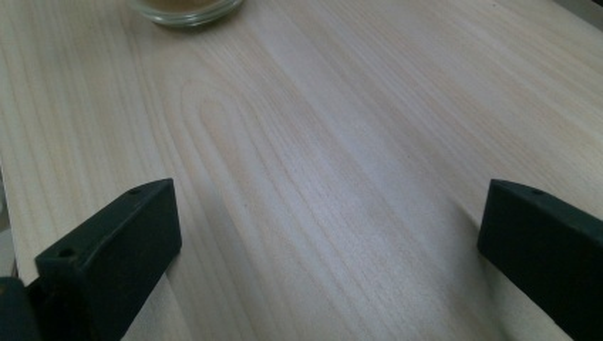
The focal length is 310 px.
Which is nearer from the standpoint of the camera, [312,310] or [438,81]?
[312,310]

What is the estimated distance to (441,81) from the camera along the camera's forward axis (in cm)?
10.3

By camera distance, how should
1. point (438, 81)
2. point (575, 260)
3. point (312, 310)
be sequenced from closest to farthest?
point (575, 260), point (312, 310), point (438, 81)

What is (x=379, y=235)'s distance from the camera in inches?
3.11

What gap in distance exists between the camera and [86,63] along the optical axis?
0.106m

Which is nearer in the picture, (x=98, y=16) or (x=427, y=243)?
(x=427, y=243)

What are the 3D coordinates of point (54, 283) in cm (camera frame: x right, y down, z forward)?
(-3.4, 1.6, 4.2)

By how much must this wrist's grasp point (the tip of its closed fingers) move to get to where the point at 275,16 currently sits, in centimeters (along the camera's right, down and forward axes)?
(-1.9, -6.5, 0.5)

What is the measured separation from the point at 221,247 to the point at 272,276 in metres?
0.015

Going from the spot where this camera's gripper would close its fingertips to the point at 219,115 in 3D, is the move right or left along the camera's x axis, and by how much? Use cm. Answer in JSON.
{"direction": "left", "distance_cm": 3.4}

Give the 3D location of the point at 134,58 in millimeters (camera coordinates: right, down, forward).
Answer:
(-58, -39, 107)

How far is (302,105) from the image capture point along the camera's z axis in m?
0.098

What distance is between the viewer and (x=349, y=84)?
102 millimetres

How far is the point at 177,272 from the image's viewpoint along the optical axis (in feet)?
0.244

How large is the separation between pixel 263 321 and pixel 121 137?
67 millimetres

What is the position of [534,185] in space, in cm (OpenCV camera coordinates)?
(6.5, 0.4, 8.6)

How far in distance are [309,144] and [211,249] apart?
1.56 inches

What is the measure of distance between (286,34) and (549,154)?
0.306ft

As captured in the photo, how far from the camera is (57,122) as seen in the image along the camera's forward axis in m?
0.094

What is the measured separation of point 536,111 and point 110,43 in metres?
0.147

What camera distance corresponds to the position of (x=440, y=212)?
8.2cm

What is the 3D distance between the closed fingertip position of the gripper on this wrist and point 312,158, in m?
0.026

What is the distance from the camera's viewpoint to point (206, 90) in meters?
0.101

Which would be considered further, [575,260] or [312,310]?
[312,310]

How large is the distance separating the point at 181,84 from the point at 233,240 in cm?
5.6

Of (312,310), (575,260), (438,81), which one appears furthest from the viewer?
(438,81)

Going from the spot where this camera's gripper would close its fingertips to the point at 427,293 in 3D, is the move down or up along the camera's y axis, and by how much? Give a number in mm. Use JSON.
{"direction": "down", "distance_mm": 23}
